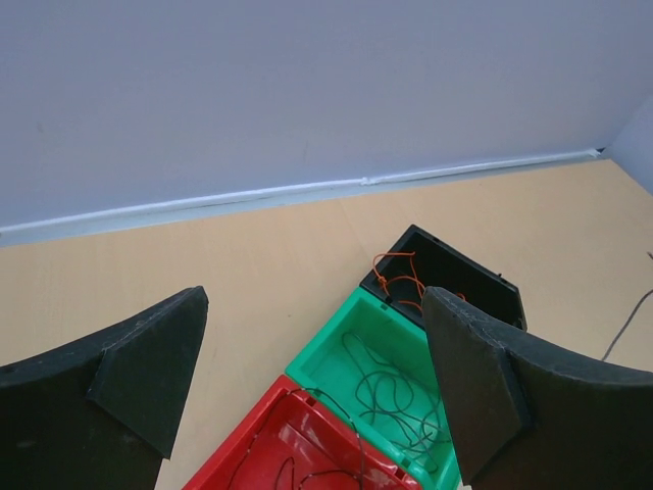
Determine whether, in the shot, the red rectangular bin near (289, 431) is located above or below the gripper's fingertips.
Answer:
Below.
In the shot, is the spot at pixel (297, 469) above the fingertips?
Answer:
No.
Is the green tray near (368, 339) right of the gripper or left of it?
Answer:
Right.
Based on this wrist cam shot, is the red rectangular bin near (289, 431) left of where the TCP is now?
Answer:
Yes.
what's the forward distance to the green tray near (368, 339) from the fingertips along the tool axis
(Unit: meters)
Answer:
0.118 metres.
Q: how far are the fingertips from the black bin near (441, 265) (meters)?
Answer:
0.356 metres.
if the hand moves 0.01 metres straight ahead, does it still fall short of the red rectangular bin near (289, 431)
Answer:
Yes.
